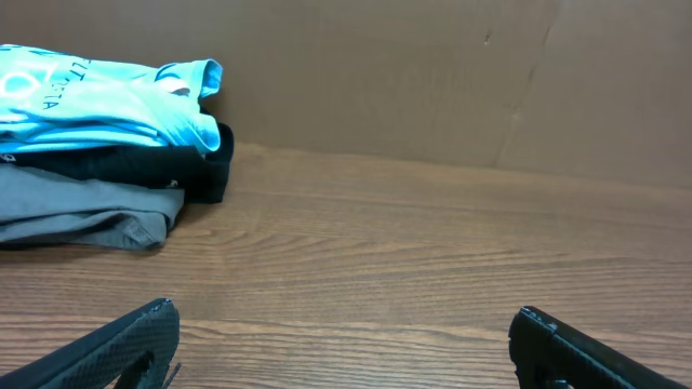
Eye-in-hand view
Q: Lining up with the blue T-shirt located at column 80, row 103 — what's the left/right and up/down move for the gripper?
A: 10.2 inches to the left, 0.2 inches up
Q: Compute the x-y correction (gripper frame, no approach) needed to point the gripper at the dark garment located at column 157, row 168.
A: 7.6 inches to the left, 2.3 inches down
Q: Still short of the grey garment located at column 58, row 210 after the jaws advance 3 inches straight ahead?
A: Yes
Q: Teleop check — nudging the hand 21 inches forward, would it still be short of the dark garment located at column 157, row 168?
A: No
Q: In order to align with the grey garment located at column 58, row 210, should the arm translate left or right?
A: Left
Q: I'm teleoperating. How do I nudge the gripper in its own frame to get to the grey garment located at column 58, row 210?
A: 10.0 inches to the left, 2.9 inches down, 7.8 inches forward
